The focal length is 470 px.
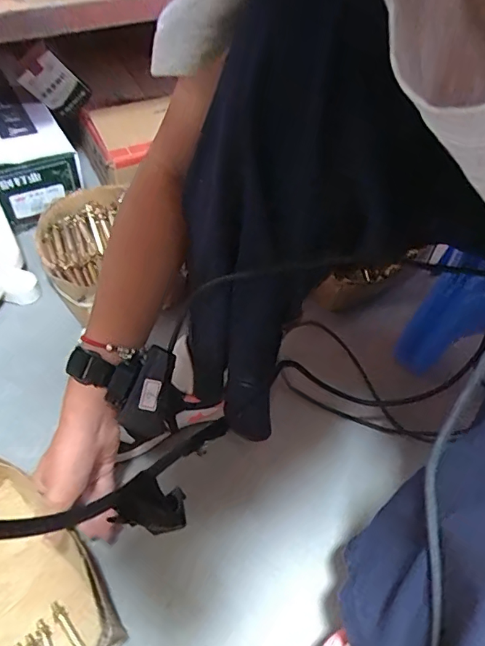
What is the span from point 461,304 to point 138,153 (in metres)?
0.53

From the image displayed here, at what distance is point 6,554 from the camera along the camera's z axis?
0.47m

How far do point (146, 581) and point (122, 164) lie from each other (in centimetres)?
58.4

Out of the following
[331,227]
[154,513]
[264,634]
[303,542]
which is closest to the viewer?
[154,513]

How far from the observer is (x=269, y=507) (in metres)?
0.52

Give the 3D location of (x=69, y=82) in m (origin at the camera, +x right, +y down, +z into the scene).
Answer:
(-0.284, -0.394, 0.777)

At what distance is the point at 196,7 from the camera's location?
0.859ft

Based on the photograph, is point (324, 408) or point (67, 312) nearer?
point (324, 408)

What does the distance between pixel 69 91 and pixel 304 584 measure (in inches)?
31.35

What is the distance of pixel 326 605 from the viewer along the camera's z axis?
0.47 m

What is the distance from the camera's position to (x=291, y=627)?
461 millimetres

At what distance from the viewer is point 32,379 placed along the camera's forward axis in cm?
61.9

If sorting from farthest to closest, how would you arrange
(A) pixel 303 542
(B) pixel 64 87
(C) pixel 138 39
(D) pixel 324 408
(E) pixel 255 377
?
(C) pixel 138 39 → (B) pixel 64 87 → (D) pixel 324 408 → (A) pixel 303 542 → (E) pixel 255 377

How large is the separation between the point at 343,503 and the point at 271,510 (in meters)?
0.08

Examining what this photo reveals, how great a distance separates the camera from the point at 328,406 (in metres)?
0.58

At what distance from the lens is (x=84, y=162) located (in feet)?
2.54

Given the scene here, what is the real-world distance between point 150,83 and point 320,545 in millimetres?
844

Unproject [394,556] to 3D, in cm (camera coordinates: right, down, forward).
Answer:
(10.2, 15.7, 32.0)

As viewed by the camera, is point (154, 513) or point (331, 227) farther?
point (331, 227)

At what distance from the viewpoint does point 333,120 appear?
302 millimetres

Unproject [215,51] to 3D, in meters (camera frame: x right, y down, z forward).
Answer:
(-0.016, -0.154, 0.270)

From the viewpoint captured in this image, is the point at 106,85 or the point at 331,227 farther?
the point at 106,85

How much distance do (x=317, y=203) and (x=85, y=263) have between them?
445 mm
